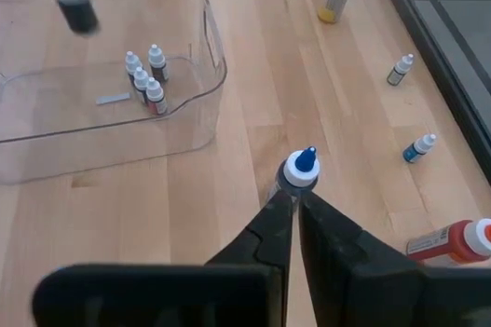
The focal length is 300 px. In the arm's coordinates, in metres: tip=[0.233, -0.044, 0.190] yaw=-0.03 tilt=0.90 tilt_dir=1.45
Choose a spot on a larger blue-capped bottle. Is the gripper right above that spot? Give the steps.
Larger blue-capped bottle: pixel (302, 169)
Where the gripper would land: (253, 286)
Offset right in the picture: about 0.028 m
Offset up in the picture: about 0.074 m
Picture right, in the arm's axes = (cos(yaw), sin(yaw)) = (cos(-0.03), sin(-0.03)) = (1.000, -0.030)
Picture up, in the arm's axes = (-sin(yaw), cos(yaw)) = (0.030, 1.000)
Move = offset right * picture right + offset up * picture up = 0.028 * (1.000, -0.030) + 0.074 * (0.030, 1.000) = (0.030, 0.073) m
Goal = tip + move = (0.233, -0.044) + (0.030, 0.073) = (0.263, 0.029) m
Length of the move = sqrt(0.030^2 + 0.073^2) = 0.079 m
Lined up (within 0.02 m)? 0.079 >= 0.02, so no
